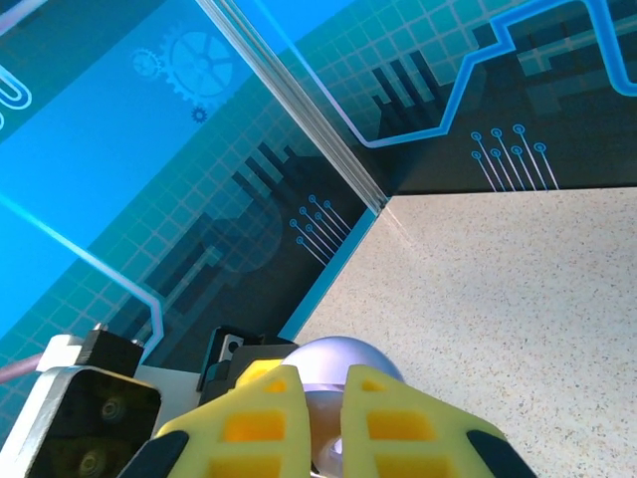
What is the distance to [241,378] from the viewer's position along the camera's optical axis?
0.200 metres

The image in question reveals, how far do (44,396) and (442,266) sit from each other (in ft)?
2.035

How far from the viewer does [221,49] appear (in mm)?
761

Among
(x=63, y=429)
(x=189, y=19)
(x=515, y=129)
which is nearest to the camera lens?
(x=63, y=429)

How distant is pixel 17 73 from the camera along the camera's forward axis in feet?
1.955

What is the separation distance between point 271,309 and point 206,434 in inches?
32.04

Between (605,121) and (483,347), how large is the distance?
33.3cm

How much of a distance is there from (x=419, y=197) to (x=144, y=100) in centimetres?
58.0

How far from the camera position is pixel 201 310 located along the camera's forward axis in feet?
2.557

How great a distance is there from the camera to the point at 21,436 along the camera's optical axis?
0.442 feet

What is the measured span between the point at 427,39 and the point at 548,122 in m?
0.210

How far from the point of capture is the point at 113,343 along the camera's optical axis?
15.9 centimetres

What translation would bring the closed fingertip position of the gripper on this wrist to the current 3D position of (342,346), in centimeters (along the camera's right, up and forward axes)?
(0.5, 0.7, 1.3)

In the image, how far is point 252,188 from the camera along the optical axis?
0.819 meters

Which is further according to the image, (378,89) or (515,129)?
(378,89)

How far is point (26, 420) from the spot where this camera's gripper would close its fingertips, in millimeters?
119

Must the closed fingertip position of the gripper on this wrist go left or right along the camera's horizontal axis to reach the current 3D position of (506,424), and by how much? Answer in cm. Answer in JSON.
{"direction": "right", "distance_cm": 21.3}

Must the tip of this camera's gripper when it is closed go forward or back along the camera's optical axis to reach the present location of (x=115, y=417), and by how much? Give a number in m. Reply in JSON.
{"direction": "forward", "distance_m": 0.056}

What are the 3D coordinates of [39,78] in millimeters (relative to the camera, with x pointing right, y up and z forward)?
(-445, 261, 611)

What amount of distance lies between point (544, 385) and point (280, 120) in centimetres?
67.8

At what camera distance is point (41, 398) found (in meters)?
0.140

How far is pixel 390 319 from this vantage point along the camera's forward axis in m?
0.673

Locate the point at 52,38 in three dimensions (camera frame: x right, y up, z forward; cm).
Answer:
(-42.7, 32.6, 61.5)

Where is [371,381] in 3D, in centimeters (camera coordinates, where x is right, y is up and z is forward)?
(1.1, -2.9, 8.2)

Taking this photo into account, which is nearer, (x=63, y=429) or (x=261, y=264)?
(x=63, y=429)

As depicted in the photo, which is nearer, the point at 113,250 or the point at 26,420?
the point at 26,420

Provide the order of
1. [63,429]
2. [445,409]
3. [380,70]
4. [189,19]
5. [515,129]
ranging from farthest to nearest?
[189,19] > [380,70] > [515,129] > [63,429] > [445,409]
